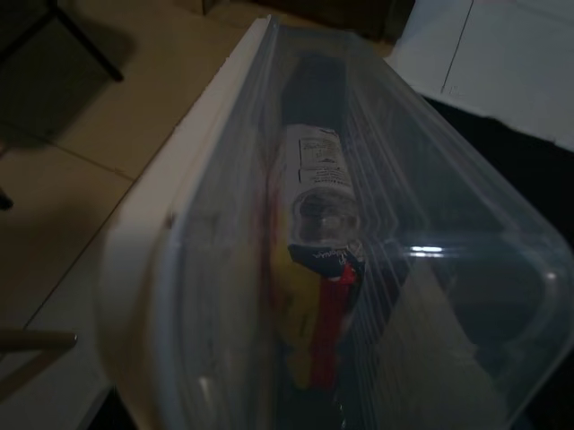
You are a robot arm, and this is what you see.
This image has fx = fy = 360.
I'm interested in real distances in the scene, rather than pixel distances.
The straight-line distance between pixel (449, 42) and pixel (28, 391) is one hundred thirty-six centimetres.
Relative to the camera, pixel (449, 42) sits at a depth of one hundred twelve centimetres.
The distance from the camera to pixel (327, 328) is eight centimetres.
Seen from the camera, pixel (209, 243) lies at a depth of six centimetres.
